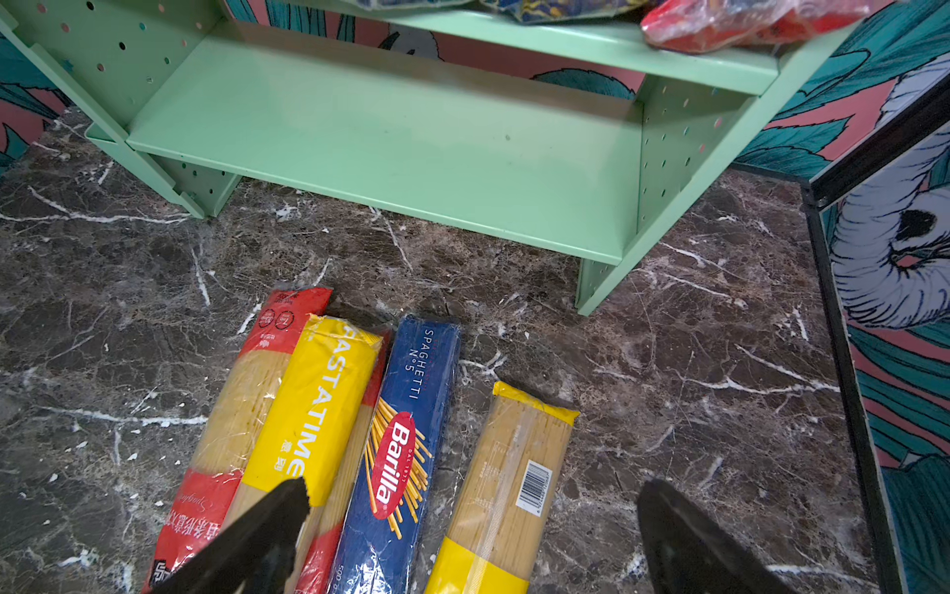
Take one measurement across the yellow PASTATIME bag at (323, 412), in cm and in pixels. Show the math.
Real size ≈ 7.6 cm
Edges: (276, 396), (353, 423)
Apparent size = √((353 − 276)² + (423 − 396)²) = 82 px
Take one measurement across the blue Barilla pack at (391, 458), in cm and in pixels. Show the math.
Real size ≈ 6.5 cm
Edges: (364, 452), (433, 468)
Apparent size = √((433 − 364)² + (468 − 452)²) = 71 px
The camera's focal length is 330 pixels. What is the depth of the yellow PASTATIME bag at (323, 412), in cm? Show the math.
Depth = focal length × real size ÷ apparent size = 330 × 7.6 ÷ 82 = 30.6 cm
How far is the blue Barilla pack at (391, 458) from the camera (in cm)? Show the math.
Depth = focal length × real size ÷ apparent size = 330 × 6.5 ÷ 71 = 30.2 cm
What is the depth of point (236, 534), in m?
0.072
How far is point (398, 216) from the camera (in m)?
0.452
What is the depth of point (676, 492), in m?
0.080
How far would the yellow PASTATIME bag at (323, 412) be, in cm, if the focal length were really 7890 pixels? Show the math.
Depth = focal length × real size ÷ apparent size = 7890 × 7.6 ÷ 82 = 731.3 cm
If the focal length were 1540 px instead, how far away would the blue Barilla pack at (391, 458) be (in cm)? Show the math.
Depth = focal length × real size ÷ apparent size = 1540 × 6.5 ÷ 71 = 141.0 cm
